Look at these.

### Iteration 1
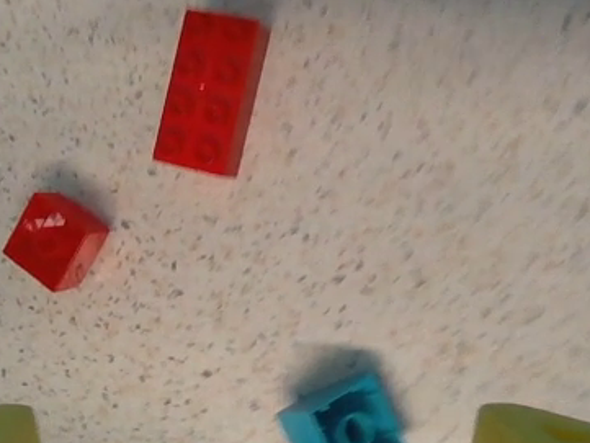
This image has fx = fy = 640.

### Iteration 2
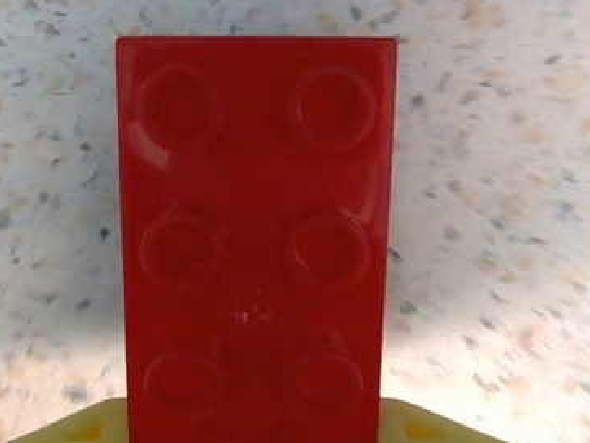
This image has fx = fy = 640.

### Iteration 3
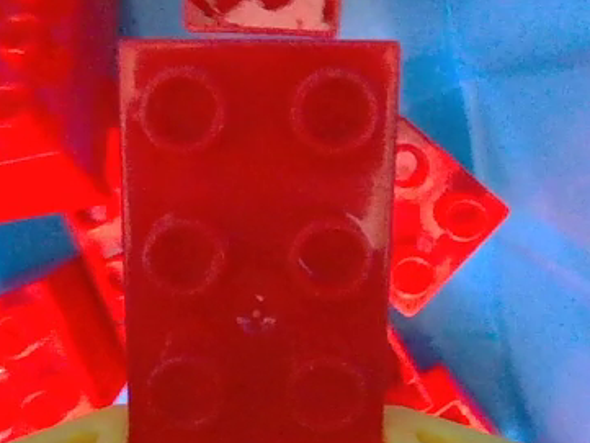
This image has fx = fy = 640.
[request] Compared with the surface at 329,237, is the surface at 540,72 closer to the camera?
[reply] No.
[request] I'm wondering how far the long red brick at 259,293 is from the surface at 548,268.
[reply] Approx. 7.9 cm.
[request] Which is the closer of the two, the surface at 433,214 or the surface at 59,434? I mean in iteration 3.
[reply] The surface at 59,434.
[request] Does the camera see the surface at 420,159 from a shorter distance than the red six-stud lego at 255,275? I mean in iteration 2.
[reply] No.
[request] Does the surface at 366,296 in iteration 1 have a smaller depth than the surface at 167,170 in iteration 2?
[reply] No.
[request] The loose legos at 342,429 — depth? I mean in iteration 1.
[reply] Approx. 24.0 cm.
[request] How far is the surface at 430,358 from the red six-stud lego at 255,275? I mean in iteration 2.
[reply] Approx. 5.6 cm.
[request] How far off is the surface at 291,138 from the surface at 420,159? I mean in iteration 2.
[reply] Approx. 4.5 cm.
